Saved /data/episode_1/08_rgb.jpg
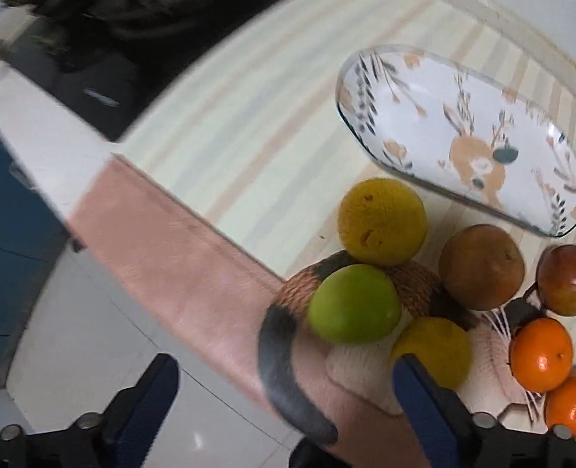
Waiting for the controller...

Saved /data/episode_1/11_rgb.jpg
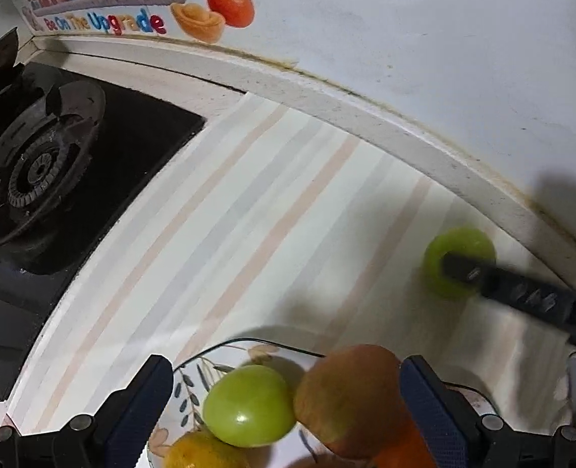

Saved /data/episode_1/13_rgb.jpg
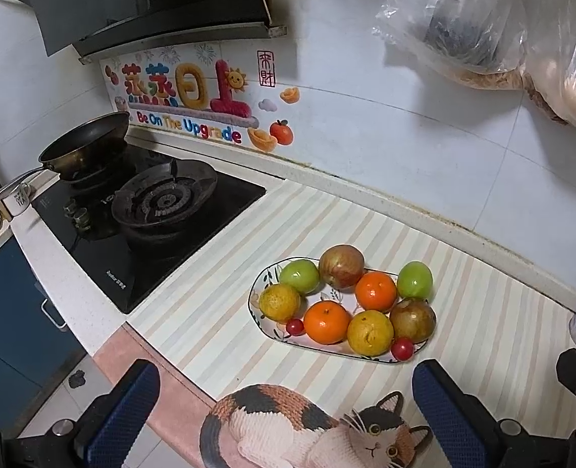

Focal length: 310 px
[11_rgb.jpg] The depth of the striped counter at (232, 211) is twenty-seven centimetres.
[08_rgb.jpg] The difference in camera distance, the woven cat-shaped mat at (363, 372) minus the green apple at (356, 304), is three centimetres.
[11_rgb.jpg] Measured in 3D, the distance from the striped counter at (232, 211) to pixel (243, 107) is thirteen centimetres.
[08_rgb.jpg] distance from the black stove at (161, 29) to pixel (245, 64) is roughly fifteen centimetres
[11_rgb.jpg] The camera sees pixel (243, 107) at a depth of thirty-two centimetres.
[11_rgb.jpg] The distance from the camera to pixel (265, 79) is thirty centimetres.
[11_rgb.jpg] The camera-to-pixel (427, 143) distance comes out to twenty-five centimetres.
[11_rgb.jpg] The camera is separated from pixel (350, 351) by sixteen centimetres.
